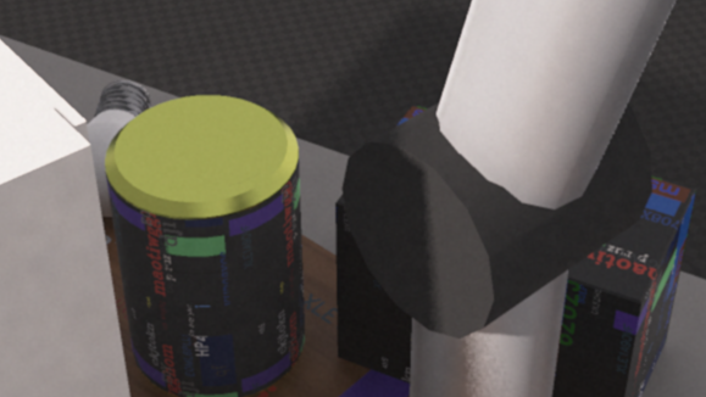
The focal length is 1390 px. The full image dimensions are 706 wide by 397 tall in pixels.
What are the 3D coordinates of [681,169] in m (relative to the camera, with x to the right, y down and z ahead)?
(0.506, -0.044, 2.124)

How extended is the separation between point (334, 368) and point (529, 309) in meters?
0.226

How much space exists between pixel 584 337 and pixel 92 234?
0.274 metres

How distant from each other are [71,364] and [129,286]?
0.805ft

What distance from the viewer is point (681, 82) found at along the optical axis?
2299 mm

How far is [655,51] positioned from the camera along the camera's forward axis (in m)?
2.367

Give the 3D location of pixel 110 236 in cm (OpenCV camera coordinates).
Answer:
(-11.4, 1.8, 66.2)

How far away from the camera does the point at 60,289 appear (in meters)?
0.298

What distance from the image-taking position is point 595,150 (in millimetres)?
342

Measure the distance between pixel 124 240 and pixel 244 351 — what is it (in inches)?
2.65

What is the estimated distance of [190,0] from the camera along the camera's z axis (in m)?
2.488

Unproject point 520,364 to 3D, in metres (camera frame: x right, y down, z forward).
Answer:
(0.048, 0.048, 0.397)

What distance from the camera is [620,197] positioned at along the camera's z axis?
14.61 inches

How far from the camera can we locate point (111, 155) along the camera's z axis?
0.535 m

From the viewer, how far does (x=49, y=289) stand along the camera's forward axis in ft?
0.972

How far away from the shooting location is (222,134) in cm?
54.3
